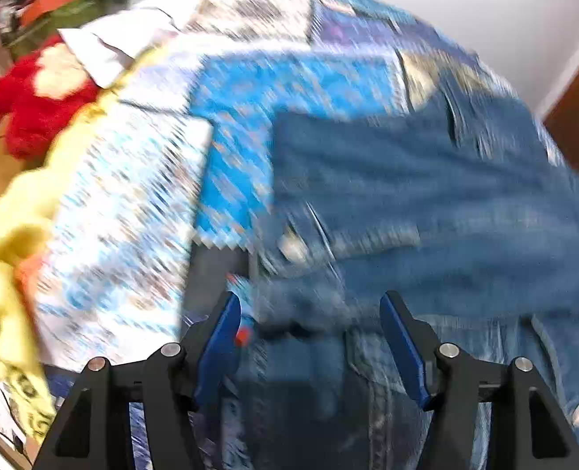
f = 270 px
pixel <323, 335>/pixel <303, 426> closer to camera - pixel <303, 426>
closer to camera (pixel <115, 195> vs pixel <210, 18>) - pixel <115, 195>
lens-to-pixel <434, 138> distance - 24.7 cm
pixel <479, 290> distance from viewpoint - 16.4 cm
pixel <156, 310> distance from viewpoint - 17.3 cm
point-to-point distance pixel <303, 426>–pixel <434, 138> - 28.5 cm
